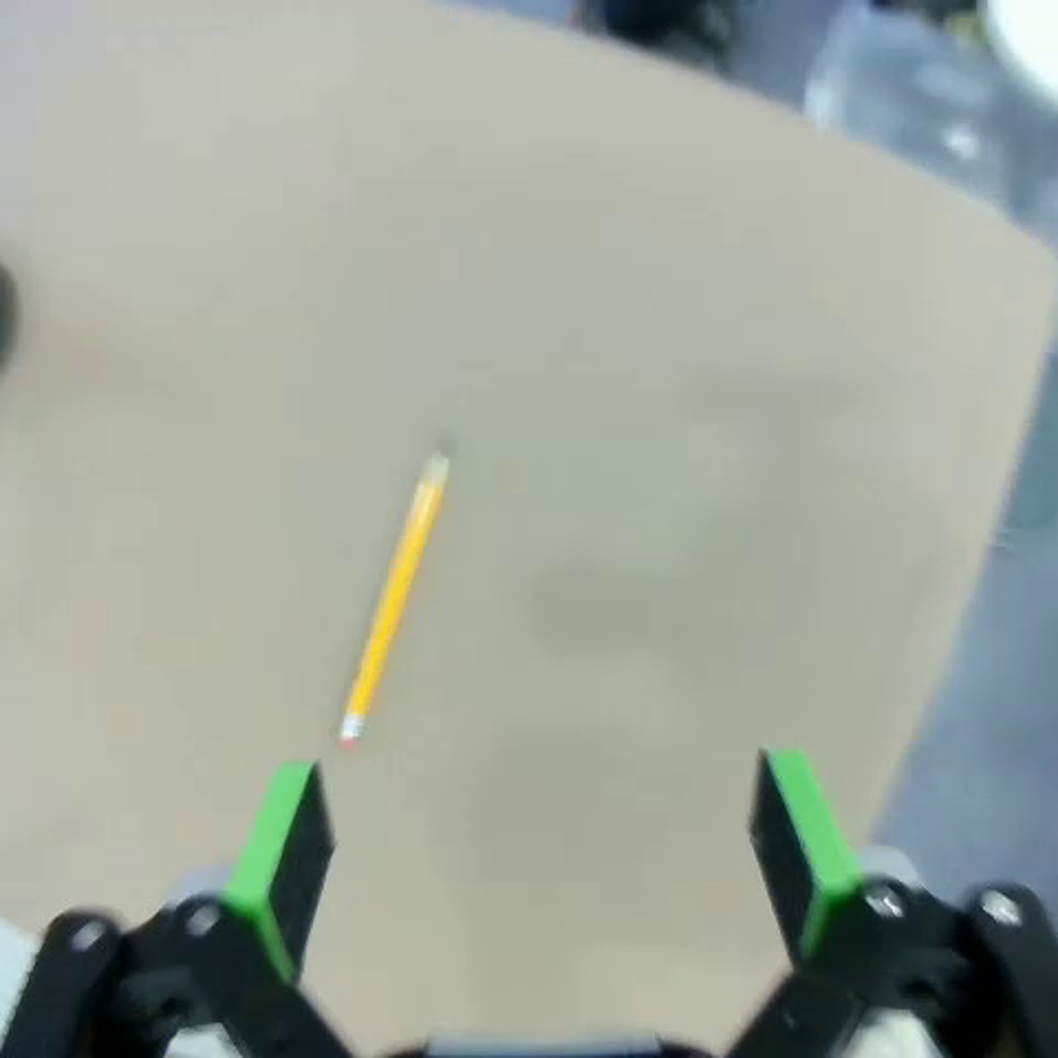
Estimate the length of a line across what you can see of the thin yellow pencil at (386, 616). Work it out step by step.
Physical size ≈ 14.9 cm
Edge pixels: (344, 742), (443, 452)
Size in the image = sqrt((443 - 344)^2 + (742 - 452)^2) = 306 px
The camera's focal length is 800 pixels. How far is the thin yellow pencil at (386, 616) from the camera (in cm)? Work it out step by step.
Depth = focal length * physical size / size in the image = 800 * 14.9 / 306 = 39.0 cm
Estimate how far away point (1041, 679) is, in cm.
126.8
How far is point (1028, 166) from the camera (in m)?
1.175
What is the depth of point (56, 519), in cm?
36.5
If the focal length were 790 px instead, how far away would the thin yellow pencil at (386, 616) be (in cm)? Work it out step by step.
Depth = focal length * physical size / size in the image = 790 * 14.9 / 306 = 38.5 cm
